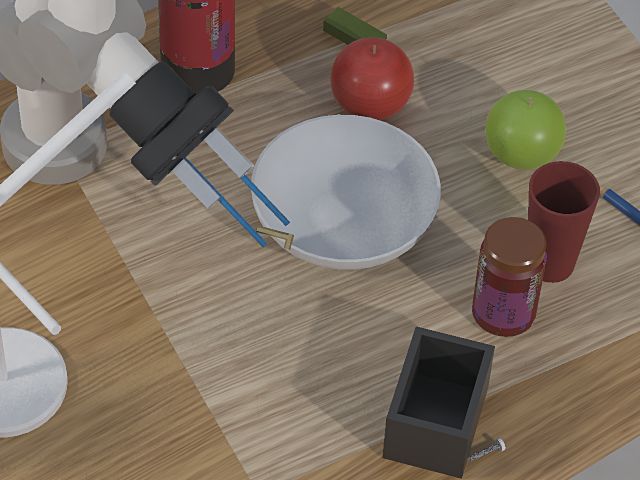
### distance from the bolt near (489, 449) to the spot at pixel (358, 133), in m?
0.37 meters

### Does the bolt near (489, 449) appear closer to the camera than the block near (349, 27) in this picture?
yes

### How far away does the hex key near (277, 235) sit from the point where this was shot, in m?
1.97 meters

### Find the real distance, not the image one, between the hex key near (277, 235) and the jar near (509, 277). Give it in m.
0.21 meters

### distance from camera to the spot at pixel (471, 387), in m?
1.99 meters

